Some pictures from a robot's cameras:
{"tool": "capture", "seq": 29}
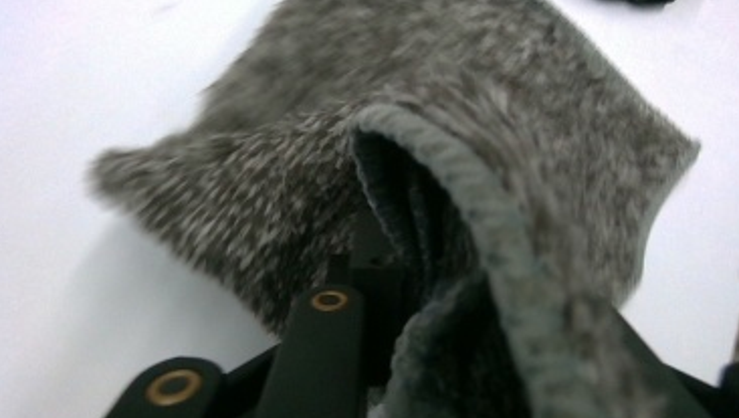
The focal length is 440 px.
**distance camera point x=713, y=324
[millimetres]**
roughly 157 mm

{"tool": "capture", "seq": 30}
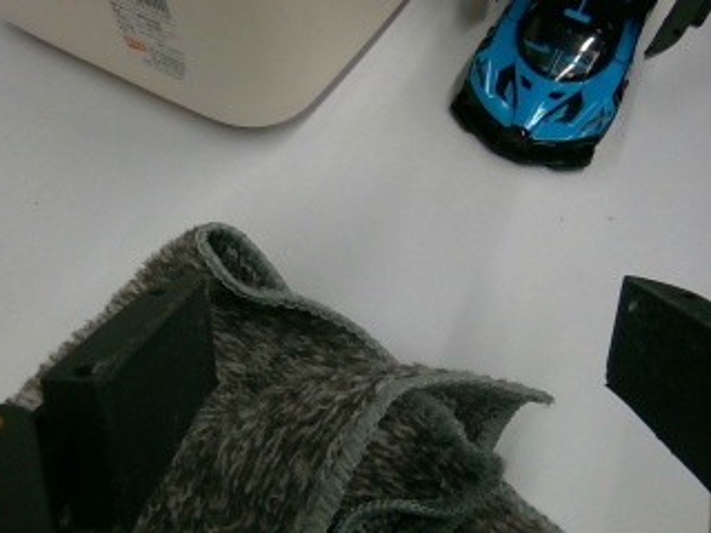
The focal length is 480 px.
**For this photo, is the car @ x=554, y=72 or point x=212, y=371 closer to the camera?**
point x=212, y=371

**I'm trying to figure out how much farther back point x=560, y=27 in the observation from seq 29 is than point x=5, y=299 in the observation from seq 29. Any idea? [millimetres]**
roughly 23 mm

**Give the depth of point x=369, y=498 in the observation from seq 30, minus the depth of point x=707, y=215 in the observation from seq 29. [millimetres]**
-38 mm

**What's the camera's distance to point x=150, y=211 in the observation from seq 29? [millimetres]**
roughly 109 mm

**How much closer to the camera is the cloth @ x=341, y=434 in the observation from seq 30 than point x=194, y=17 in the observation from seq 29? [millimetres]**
66 mm

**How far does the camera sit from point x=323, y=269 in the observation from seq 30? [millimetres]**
roughly 179 mm

